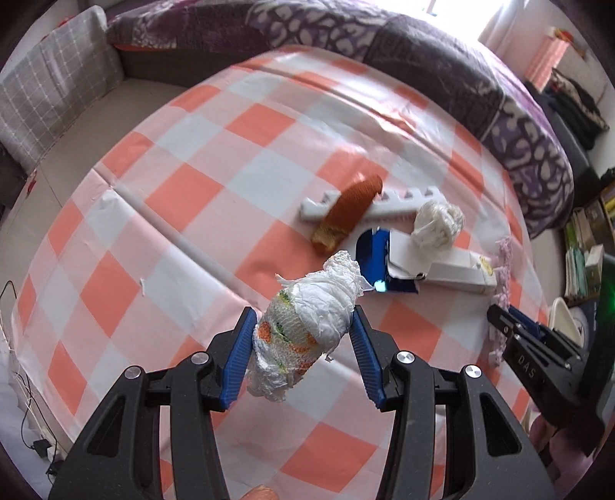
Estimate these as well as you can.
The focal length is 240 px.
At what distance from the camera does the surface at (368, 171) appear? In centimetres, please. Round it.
21
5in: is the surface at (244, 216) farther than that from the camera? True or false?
True.
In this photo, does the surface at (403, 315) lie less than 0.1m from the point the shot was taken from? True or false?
False.
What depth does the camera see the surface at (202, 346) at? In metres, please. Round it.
0.15
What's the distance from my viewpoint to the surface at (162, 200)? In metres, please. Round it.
0.18
